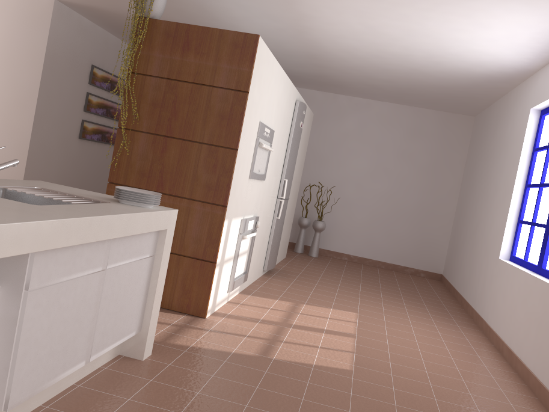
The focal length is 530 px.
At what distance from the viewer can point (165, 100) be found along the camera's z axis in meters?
3.76

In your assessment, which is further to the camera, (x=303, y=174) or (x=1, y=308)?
(x=303, y=174)

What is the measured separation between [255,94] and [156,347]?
1.88 metres

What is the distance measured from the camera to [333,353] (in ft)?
11.5

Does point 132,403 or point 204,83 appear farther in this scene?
point 204,83

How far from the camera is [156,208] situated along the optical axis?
2.70m

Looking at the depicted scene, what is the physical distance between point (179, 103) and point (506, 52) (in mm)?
2859

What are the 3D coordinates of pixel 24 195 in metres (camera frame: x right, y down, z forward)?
(-1.10, -0.05, 2.35)

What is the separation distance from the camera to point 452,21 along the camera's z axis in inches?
160

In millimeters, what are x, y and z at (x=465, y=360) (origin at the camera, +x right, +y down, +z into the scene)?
(1416, 1144, 3953)

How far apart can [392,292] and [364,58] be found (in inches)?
106

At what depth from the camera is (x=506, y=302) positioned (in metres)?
4.51

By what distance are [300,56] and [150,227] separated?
419 centimetres

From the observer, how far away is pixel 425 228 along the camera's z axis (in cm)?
804

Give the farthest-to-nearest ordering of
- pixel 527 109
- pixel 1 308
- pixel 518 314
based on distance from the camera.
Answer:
pixel 527 109 > pixel 518 314 > pixel 1 308

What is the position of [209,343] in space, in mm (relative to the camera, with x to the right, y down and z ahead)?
(-393, 834, 3247)

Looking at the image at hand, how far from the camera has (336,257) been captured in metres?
8.27

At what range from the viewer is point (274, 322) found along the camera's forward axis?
13.1 feet

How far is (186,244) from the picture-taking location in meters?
3.75

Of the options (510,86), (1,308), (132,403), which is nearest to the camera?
(1,308)

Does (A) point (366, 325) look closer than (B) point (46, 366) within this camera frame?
No

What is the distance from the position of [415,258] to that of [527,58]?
4029 mm

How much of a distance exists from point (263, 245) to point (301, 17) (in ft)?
7.26
